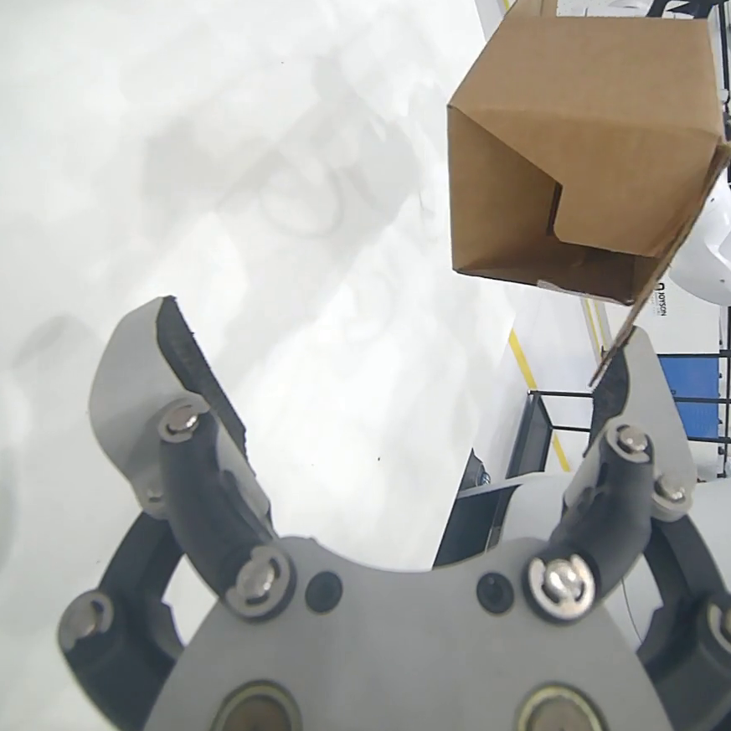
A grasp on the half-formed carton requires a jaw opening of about three inches.
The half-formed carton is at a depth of five inches.
